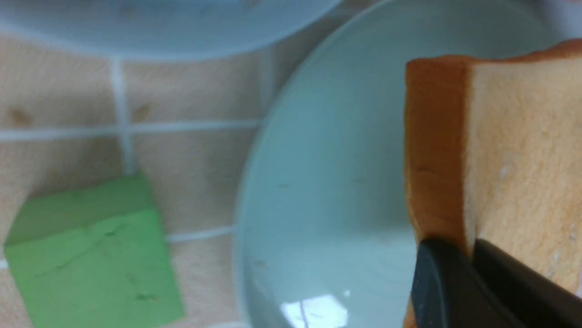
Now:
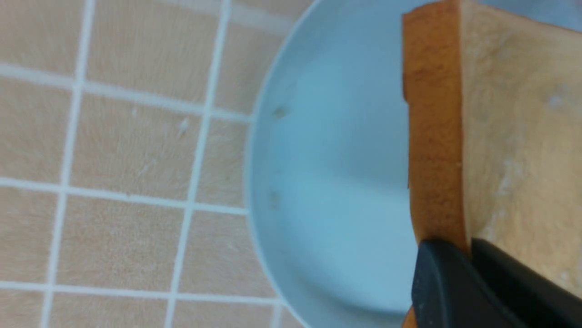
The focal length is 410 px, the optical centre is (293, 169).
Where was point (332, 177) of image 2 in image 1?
out of view
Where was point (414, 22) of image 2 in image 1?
moved
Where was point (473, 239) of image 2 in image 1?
on the gripper
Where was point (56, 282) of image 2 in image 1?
out of view
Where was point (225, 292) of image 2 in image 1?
out of view
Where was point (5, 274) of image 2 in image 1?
out of view
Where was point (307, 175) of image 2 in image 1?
out of view
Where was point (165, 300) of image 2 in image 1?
out of view
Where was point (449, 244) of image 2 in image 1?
on the gripper
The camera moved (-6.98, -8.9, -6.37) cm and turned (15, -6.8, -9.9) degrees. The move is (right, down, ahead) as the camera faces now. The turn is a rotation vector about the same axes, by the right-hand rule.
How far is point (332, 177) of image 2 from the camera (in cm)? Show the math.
Match in image 1: out of view, so can't triangulate
Depth by eye ≈ 18.1 cm
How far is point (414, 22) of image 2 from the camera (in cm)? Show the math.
Match in image 1: it moved, so can't triangulate
Depth by eye ≈ 11.0 cm
